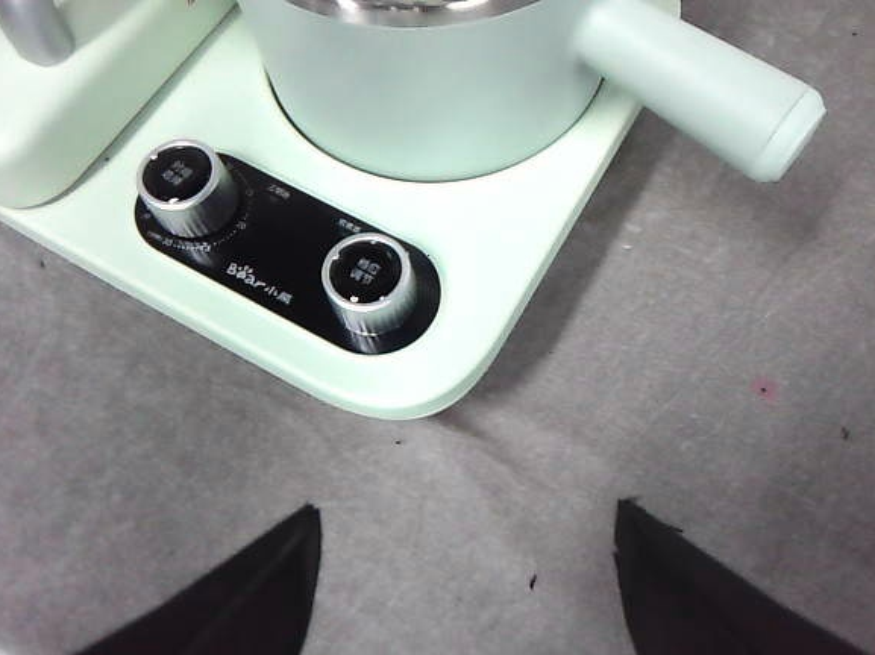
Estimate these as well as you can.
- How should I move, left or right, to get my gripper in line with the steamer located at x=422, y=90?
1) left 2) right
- 1) left
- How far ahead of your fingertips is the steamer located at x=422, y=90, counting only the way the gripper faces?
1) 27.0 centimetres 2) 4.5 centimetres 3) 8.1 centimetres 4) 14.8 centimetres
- 4) 14.8 centimetres
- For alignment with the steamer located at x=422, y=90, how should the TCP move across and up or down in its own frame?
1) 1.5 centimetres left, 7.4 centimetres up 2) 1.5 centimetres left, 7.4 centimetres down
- 1) 1.5 centimetres left, 7.4 centimetres up
